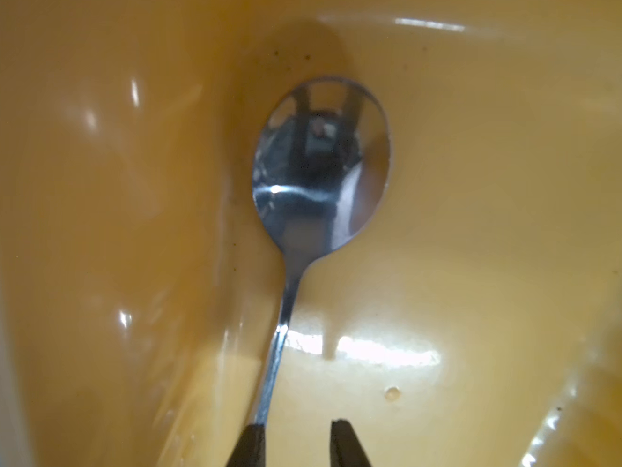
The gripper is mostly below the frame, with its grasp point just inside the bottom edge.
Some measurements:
Right now, the spoon at (322, 166) is 7.6 centimetres from the gripper tips.
